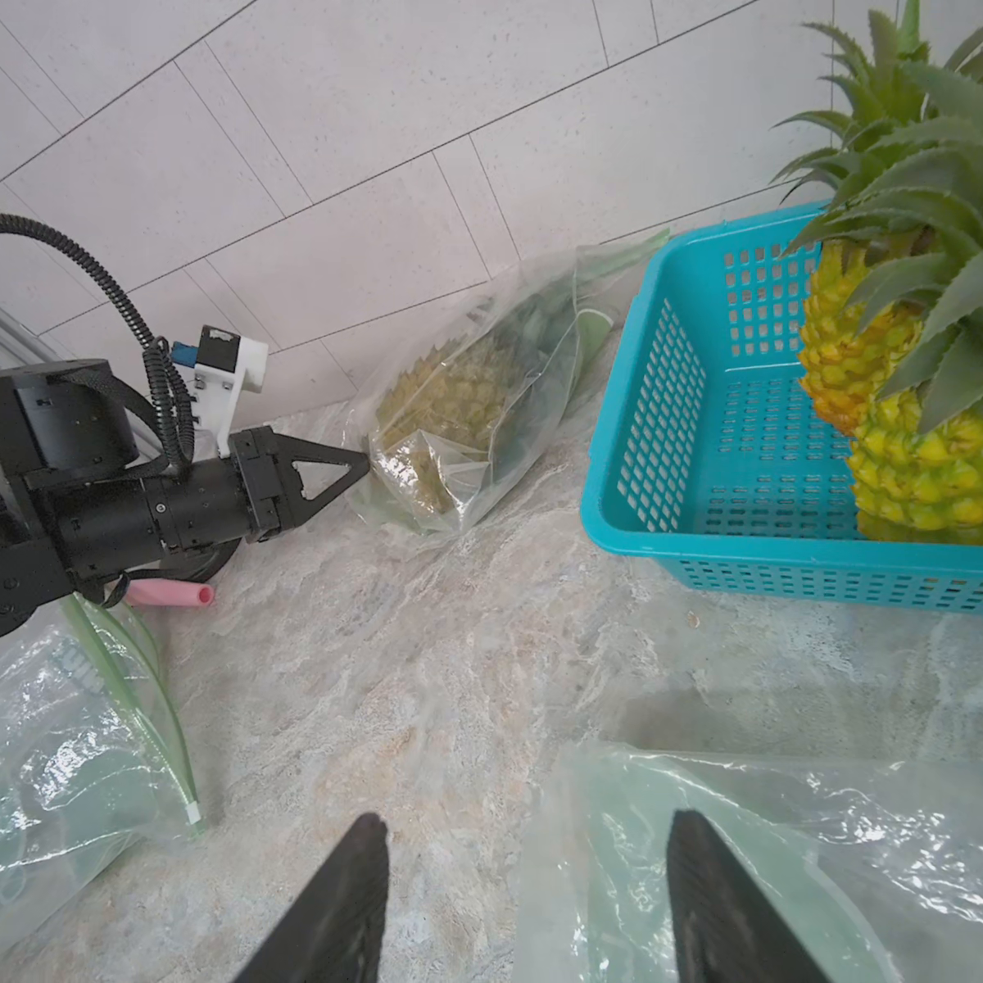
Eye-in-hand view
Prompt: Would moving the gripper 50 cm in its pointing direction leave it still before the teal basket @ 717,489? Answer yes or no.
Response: No

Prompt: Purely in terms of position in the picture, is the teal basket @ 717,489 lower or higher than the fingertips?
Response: Higher

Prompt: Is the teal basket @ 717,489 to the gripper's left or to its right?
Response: Right

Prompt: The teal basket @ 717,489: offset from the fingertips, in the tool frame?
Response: 14.0 cm right / 7.7 cm down / 31.9 cm forward

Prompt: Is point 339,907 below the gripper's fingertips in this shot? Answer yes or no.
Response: Yes

